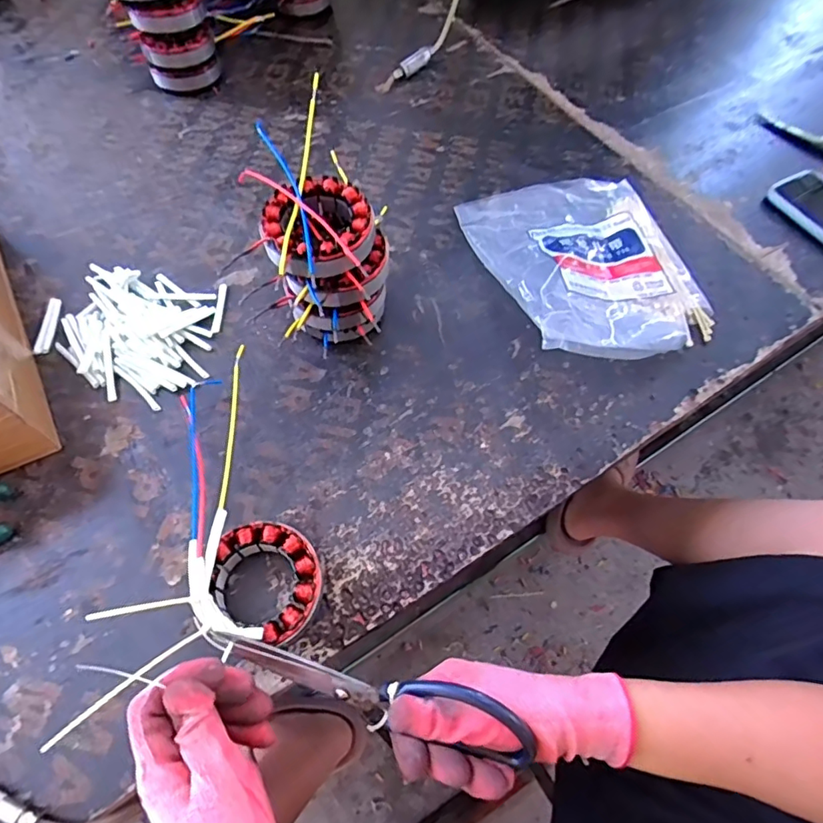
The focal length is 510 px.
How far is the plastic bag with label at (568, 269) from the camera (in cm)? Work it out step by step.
Edge pixels: (455, 207), (710, 339)
Physical size ~ 28.8 cm
Size in pixels = sqrt((710 - 455)**2 + (339 - 207)**2) = 287 px
Depth = focal length * physical size / size in pixels = 510 * 28.8 / 287 = 51.2 cm
